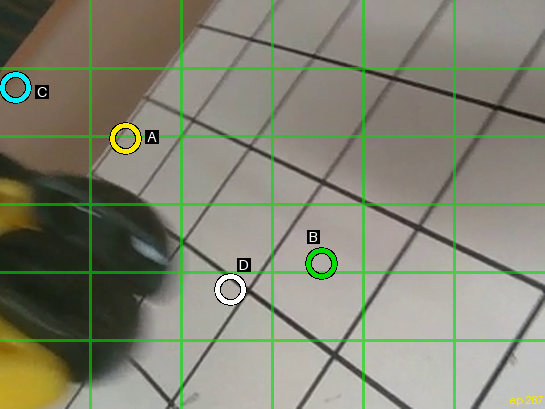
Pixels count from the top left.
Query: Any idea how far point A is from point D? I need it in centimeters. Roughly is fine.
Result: 27 cm
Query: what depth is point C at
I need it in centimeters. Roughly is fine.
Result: 70 cm
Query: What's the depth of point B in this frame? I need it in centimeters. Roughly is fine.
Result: 45 cm
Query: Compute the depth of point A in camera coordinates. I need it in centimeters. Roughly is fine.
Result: 70 cm
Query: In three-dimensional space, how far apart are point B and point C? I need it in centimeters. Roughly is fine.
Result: 43 cm
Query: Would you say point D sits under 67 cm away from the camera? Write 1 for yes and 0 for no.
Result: 1
